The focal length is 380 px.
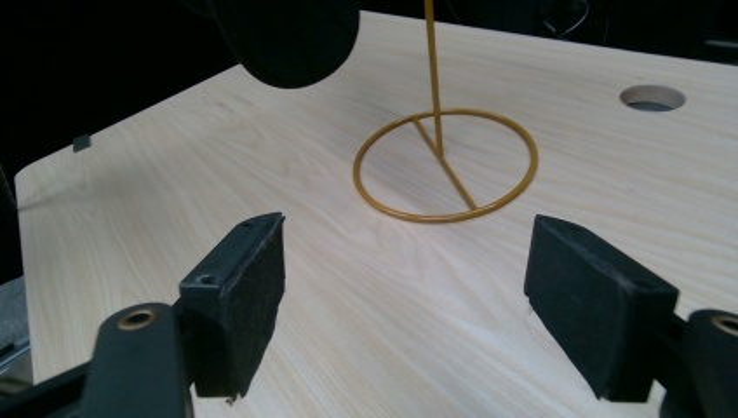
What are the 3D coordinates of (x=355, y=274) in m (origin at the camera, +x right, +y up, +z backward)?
(-0.009, -0.046, -0.266)

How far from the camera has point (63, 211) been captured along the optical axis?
407 mm

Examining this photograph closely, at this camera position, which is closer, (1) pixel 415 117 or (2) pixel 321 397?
(2) pixel 321 397

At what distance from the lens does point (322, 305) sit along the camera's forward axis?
25.2 centimetres

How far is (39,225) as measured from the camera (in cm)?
39.6

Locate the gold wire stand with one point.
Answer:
(444, 164)

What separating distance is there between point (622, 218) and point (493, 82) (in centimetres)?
22.4

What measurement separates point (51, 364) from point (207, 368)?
0.284 meters

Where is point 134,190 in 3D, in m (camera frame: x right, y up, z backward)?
(-0.254, 0.020, -0.410)

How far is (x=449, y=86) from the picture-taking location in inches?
17.04

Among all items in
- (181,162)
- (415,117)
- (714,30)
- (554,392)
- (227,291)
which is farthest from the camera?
(714,30)

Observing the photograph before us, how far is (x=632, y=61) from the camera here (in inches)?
15.42

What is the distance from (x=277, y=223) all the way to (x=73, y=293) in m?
0.317

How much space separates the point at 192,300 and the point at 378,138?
1.090 ft

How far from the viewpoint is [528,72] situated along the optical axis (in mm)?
420

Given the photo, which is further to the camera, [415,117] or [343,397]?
[415,117]

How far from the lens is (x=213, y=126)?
1.595 feet

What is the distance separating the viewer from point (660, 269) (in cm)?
22.1
